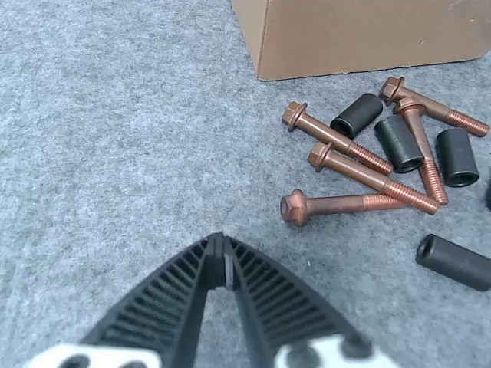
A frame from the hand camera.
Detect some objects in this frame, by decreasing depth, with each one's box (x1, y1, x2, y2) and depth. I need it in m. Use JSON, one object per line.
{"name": "copper flange bolt", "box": [381, 77, 489, 136], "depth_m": 0.237}
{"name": "copper flange bolt", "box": [394, 97, 448, 205], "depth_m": 0.229}
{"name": "brown cardboard box", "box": [232, 0, 491, 80], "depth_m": 0.222}
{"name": "copper flange bolt", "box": [282, 102, 394, 175], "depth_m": 0.220}
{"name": "copper flange bolt", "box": [308, 142, 439, 215], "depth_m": 0.203}
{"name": "copper flange bolt", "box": [280, 189, 406, 226], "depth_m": 0.182}

